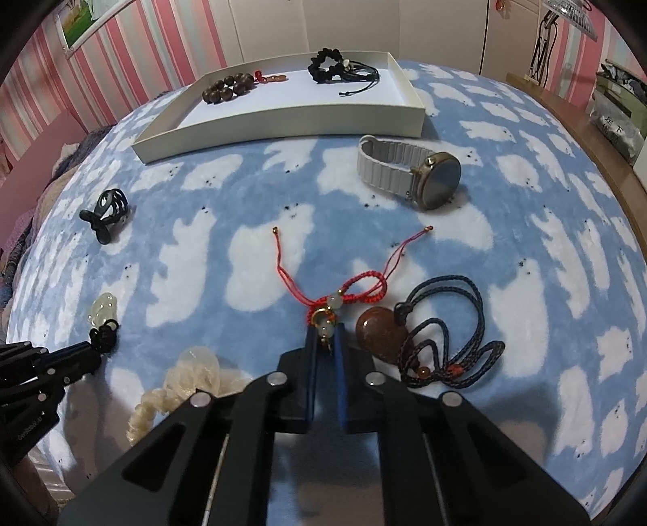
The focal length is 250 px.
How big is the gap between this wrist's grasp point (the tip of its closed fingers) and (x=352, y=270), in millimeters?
40

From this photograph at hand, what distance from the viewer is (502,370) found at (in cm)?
10.5

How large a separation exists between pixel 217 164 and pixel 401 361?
0.731ft

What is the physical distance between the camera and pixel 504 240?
0.472ft

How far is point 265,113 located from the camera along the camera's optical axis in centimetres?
19.3

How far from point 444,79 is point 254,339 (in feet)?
1.50

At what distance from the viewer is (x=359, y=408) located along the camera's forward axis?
0.07m

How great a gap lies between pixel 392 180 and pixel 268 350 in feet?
0.42

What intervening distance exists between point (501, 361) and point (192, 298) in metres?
0.19

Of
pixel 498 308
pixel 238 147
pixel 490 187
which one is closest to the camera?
pixel 498 308

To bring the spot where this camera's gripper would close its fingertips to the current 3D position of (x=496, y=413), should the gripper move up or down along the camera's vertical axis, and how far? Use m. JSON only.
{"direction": "down", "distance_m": 0.044}

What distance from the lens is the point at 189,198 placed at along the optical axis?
0.19 meters

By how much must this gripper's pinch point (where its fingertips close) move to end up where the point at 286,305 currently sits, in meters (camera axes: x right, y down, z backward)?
(-0.022, -0.015, -0.008)

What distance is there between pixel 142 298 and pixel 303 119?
202 millimetres

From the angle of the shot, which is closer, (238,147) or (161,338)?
(161,338)

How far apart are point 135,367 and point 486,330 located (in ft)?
0.73

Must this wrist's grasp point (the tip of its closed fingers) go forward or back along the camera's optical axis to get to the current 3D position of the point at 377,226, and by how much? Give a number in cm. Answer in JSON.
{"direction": "forward", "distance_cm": 2.8}

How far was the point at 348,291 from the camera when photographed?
137 mm

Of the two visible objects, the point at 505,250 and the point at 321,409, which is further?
the point at 505,250

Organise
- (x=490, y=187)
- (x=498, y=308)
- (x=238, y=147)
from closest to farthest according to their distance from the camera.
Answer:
(x=498, y=308), (x=490, y=187), (x=238, y=147)

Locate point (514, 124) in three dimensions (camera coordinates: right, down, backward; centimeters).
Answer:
(25.9, -19.2, -22.2)

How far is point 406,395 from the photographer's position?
0.217 ft

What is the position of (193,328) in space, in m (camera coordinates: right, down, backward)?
(-0.080, 0.038, -0.134)

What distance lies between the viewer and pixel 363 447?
0.318 feet

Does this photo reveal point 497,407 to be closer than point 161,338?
Yes

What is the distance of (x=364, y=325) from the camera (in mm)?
117

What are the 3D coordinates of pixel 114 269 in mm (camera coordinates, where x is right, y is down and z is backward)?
(-186, 3, -162)
